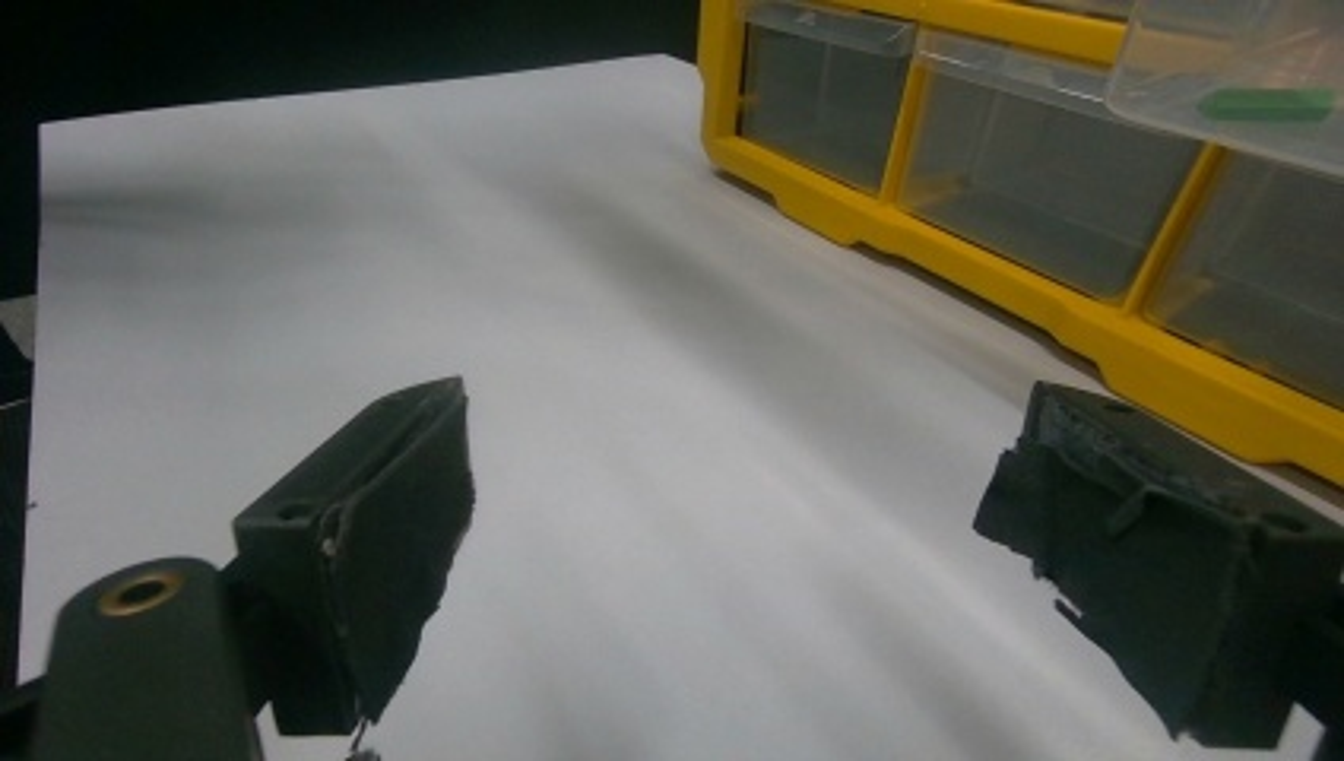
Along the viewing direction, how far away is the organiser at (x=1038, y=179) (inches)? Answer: 11.0
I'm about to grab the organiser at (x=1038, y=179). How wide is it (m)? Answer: 0.108
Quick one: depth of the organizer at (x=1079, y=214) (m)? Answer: 0.270
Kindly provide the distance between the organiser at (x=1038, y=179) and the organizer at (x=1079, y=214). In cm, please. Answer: 2.2
